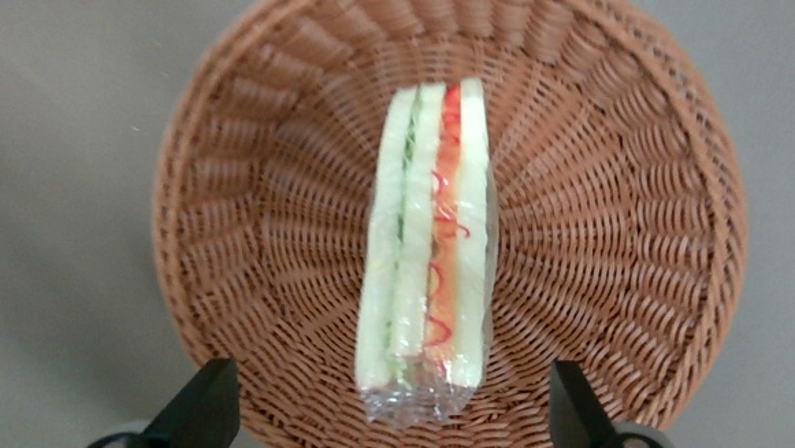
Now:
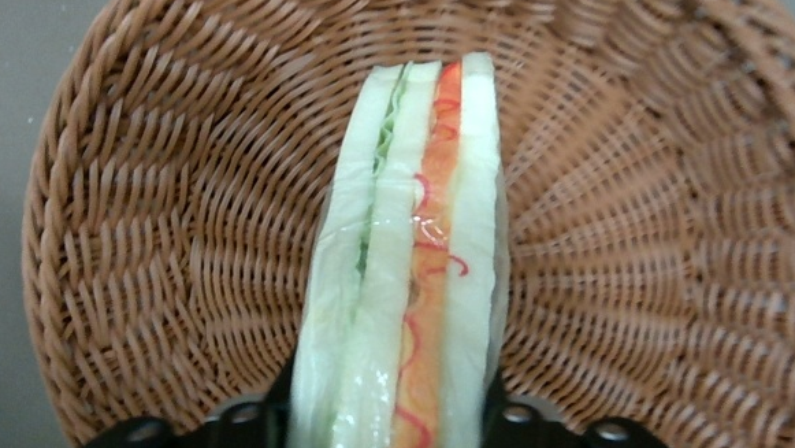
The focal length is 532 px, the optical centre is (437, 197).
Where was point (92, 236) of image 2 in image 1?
[198, 213]
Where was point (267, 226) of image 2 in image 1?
[319, 202]
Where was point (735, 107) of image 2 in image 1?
[649, 107]
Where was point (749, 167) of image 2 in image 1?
[663, 148]
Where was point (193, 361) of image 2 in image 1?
[267, 303]
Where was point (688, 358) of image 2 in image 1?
[632, 289]
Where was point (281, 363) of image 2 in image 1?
[332, 302]
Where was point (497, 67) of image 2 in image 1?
[484, 83]
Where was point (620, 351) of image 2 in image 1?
[581, 284]
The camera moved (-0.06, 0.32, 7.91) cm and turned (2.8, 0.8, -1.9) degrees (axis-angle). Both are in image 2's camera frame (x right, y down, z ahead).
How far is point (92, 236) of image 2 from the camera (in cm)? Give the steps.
Same point in image 1: (198, 213)
Lens distortion: small
With the camera's turn undone = (198, 213) rotated by (-2.8, -0.8, 1.9) degrees = (188, 231)
Shift in x = 188 - 92 = 96 px
Pixels from centre = 188 - 437 = -249 px
Depth = (focal length · move right - pixels from centre · move ahead) / shift = (532 · (-0.06) - (-249) · 7.91) / 96 = (-31.92 - (-1969.59)) / 96 = 1937.67 / 96 = 20.2 cm
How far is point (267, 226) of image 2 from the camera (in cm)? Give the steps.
Same point in image 1: (319, 202)
Lens distortion: small
With the camera's turn undone = (319, 202) rotated by (-2.8, -0.8, 1.9) degrees = (310, 224)
Shift in x = 310 - 267 = 43 px
Pixels from centre = 310 - 437 = -127 px
Depth = (focal length · move right - pixels from centre · move ahead) / shift = (532 · (-0.06) - (-127) · 7.91) / 43 = (-31.92 - (-1004.57)) / 43 = 972.65 / 43 = 22.6 cm
